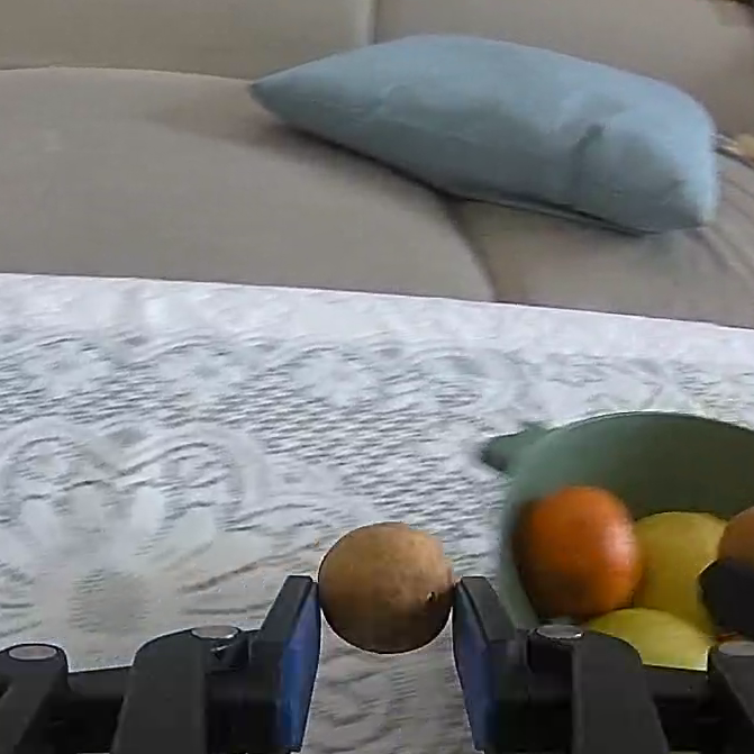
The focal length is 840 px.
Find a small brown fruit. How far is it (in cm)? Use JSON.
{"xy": [388, 579], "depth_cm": 14.7}
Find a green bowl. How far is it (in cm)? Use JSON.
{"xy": [662, 462], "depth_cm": 33.0}
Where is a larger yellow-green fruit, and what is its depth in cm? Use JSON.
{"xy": [681, 543], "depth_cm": 29.6}
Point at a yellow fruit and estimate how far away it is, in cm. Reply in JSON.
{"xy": [662, 639], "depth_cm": 25.2}
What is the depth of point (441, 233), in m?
0.721
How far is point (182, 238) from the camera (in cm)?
59.9
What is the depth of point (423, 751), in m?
0.271
